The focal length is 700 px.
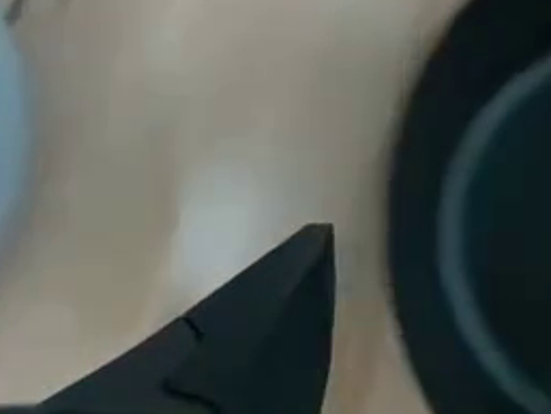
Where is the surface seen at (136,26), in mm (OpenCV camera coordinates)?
(-42, -57, 225)

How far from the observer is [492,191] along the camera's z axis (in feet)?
0.678

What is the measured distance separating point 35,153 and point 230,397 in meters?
0.177

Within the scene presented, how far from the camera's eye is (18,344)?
0.714ft

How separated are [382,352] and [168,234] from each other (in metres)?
0.072

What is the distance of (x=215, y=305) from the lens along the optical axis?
0.260 feet

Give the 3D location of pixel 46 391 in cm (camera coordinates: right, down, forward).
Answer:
(-6.1, 5.0, 21.5)

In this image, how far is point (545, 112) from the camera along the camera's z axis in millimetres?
205

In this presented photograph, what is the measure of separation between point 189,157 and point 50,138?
42 millimetres

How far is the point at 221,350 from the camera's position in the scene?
69 mm

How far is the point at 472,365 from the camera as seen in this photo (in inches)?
7.81

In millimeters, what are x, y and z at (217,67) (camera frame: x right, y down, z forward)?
(-17, -44, 221)

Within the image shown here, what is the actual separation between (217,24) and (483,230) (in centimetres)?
10.5

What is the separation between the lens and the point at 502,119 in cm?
20.7

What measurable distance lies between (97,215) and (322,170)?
0.067 meters

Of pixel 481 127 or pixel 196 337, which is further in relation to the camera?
pixel 481 127

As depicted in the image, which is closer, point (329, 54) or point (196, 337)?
point (196, 337)

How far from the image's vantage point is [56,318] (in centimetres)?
21.7

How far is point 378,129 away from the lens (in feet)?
0.699
